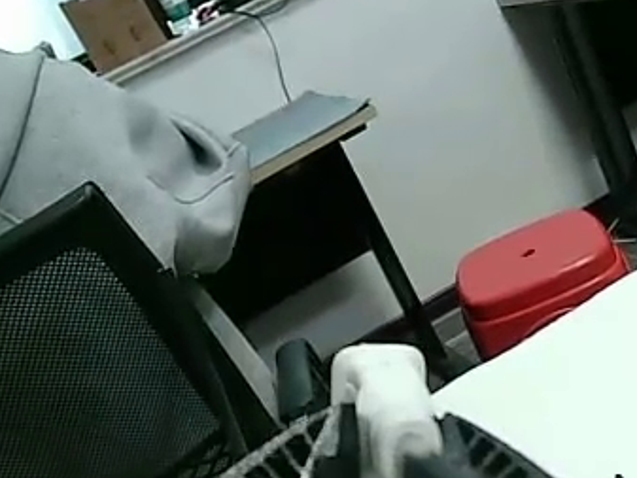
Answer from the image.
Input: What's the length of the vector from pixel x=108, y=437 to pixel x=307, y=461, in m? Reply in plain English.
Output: About 0.61 m, straight-line.
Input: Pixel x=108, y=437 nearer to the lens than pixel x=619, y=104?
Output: yes
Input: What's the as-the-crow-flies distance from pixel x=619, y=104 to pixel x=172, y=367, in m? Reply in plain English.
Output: Roughly 1.09 m in a straight line.
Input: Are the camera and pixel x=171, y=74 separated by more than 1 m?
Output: yes
